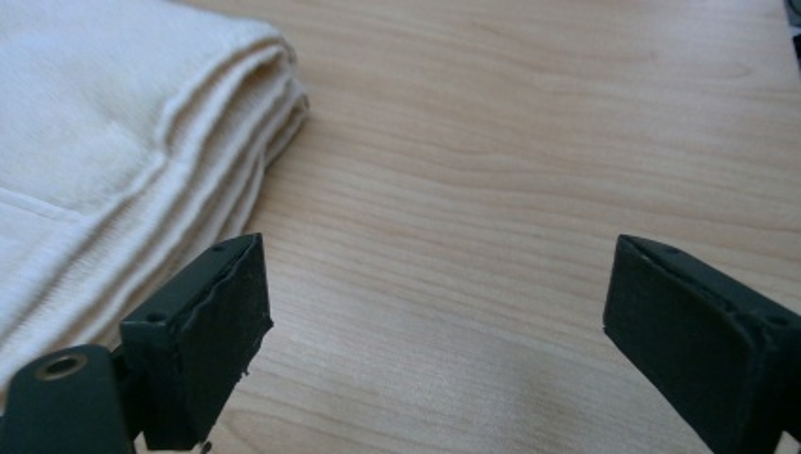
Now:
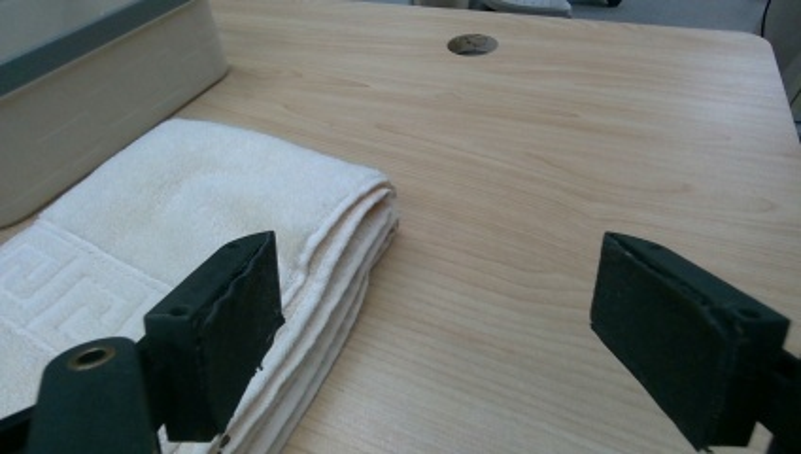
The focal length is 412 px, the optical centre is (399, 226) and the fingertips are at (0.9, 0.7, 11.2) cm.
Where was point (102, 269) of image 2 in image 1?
out of view
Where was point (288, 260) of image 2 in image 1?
[140, 135]
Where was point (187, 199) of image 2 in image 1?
[2, 64]
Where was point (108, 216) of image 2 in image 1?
out of view
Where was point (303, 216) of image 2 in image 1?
[157, 77]
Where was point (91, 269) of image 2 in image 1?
out of view
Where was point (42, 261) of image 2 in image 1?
out of view
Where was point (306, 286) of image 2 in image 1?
[169, 169]
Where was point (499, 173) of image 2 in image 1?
[437, 45]
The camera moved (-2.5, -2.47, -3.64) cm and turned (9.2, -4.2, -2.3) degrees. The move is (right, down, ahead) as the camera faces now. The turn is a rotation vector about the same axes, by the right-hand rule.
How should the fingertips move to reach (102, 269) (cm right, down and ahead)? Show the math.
Match in image 1: out of view, so can't triangulate
Depth ≈ 18.1 cm
Right of the camera ≈ -13.2 cm
Down from the camera ≈ 1.9 cm
Offset = (right, down, depth) − fingertips = (-13.2, 1.9, 18.1) − (0.9, 0.7, 11.2) = (-14.1, 1.2, 6.9) cm
Between the fingers? no
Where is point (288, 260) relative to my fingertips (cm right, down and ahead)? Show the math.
Match in image 1: (140, 135)
Lens distortion: small
With the camera's turn undone = (140, 135) rotated by (-9.2, 4.2, 2.3) degrees = (188, 196)
Shift in x = 188 − 288 = -100 px
Pixels from centre = 188 − 399 = -211 px
Depth = (focal length × move right − pixels from centre × move ahead) ÷ shift = (412 × (-2.5) − (-211) × (-3.64)) ÷ (-100) = (-1030 − 768.04) ÷ (-100) = -1798.04 ÷ (-100) = 18.0 cm
Right of the camera = (x − centre x) × depth ÷ focal length = (288 − 399) × 18.0 ÷ 412 = -4.8 cm
Down from the camera = (y − centre y) × depth ÷ focal length = (260 − 226) × 18.0 ÷ 412 = 1.5 cm
Offset = (right, down, depth) − fingertips = (-4.8, 1.5, 18.0) − (0.9, 0.7, 11.2) = (-5.7, 0.8, 6.8) cm
Between the fingers? no
